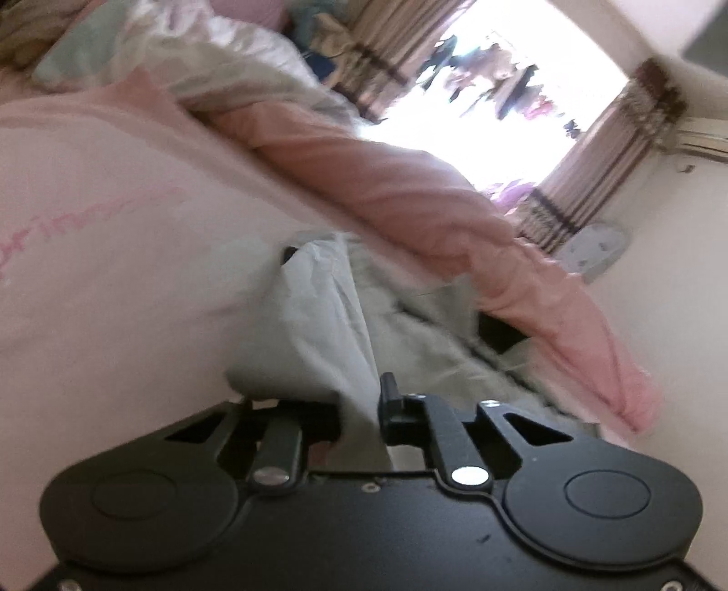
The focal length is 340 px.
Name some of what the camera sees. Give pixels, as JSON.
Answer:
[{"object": "grey garment", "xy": [319, 318]}]

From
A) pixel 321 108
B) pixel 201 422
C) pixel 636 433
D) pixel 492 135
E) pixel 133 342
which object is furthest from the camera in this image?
pixel 492 135

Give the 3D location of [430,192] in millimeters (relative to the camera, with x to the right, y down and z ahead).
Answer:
(98, -173, 561)

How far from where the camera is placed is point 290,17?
156.1cm

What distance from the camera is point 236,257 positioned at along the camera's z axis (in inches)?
11.19

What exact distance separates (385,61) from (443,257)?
1858 millimetres

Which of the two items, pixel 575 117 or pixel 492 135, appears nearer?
pixel 575 117

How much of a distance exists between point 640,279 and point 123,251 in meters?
2.402

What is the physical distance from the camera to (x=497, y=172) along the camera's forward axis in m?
2.765

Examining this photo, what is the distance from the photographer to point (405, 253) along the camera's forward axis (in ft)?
1.984

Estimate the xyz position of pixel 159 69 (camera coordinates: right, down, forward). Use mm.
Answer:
(-341, -356, 367)

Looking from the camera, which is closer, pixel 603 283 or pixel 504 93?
pixel 603 283

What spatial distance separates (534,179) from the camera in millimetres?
2249

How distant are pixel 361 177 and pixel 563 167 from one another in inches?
85.20

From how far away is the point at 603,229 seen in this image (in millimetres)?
2050

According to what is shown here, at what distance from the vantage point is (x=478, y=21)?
7.012 ft

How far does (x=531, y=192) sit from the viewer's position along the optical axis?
7.138ft

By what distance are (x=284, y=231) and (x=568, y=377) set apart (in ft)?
2.249
